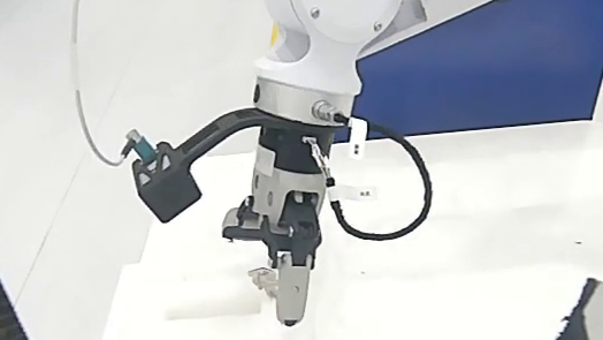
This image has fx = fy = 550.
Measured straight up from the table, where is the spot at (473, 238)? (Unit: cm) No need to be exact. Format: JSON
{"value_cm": 0}
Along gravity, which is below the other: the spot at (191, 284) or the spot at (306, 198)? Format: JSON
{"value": "spot at (191, 284)"}
